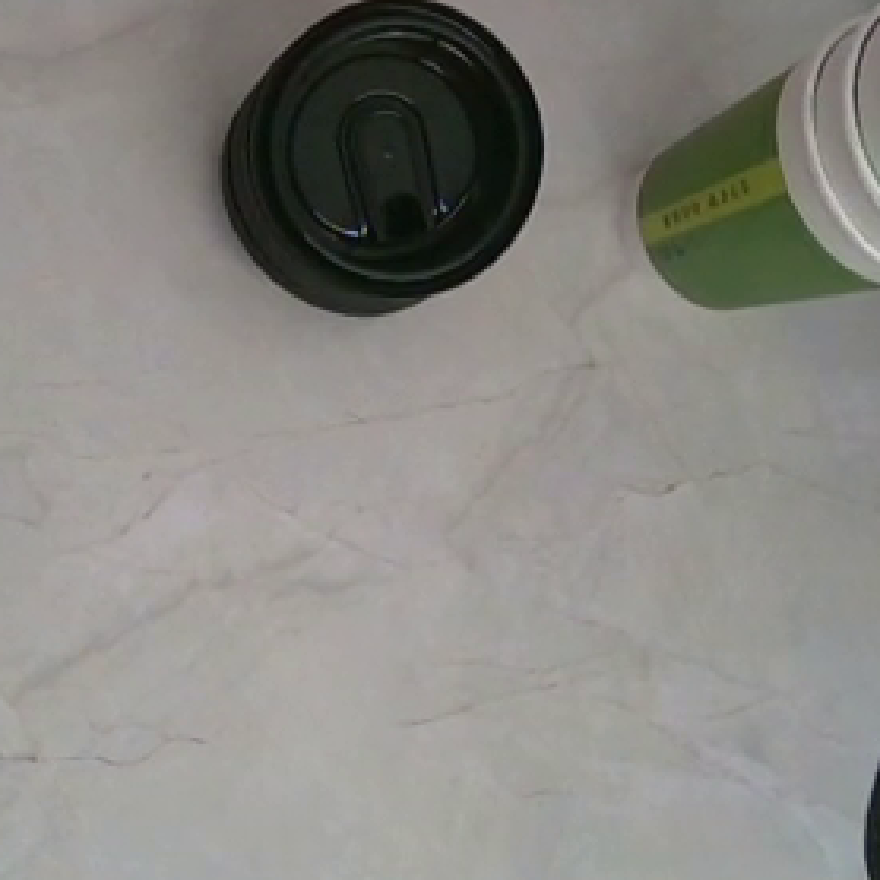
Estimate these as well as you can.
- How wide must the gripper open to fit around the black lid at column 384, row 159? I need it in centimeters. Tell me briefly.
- 9.7 centimeters, roughly.
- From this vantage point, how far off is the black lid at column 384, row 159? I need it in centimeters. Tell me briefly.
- 38.7 centimeters.
